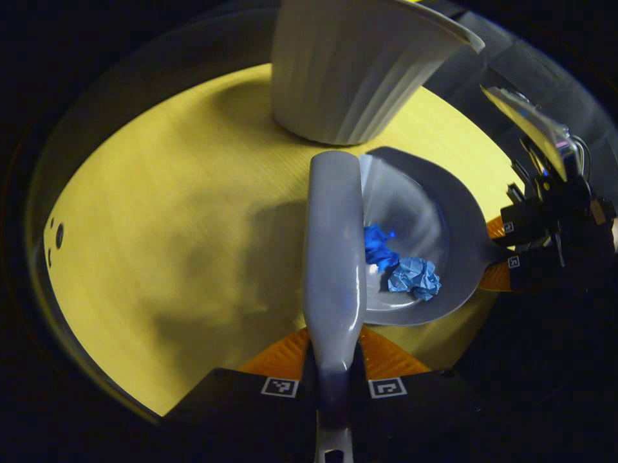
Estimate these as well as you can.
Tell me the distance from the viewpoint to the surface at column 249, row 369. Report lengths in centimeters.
7.9 cm or so.
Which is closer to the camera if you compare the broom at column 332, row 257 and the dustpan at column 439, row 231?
It's the broom.
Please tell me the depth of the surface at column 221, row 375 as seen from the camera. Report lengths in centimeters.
The depth is 6.4 cm.
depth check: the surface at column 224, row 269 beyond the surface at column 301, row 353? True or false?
True.
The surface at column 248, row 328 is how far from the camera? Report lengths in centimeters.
It's roughly 17.1 cm from the lens.
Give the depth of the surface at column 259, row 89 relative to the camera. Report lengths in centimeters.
It's roughly 27.7 cm from the lens.
